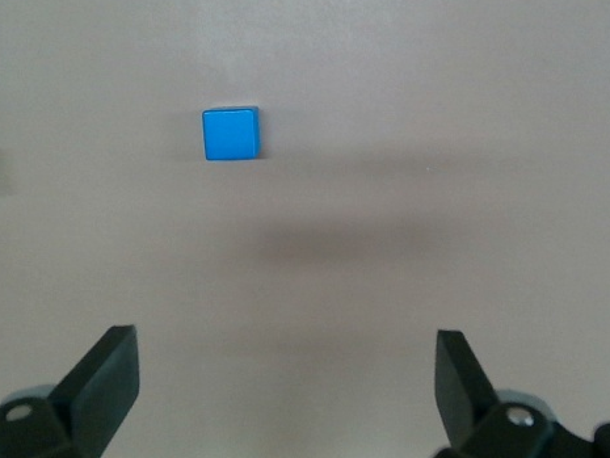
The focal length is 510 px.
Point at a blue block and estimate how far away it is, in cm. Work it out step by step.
Pixel: (230, 127)
Endpoints: (203, 135), (259, 132)
Apparent span = √((259 − 203)² + (135 − 132)²) = 56 px
True span ≈ 5.5 cm
Depth = focal length × true span / apparent span = 510 × 5.5 / 56 = 50.1 cm
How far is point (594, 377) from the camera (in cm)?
60.4
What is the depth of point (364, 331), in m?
0.59
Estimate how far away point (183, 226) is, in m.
0.56
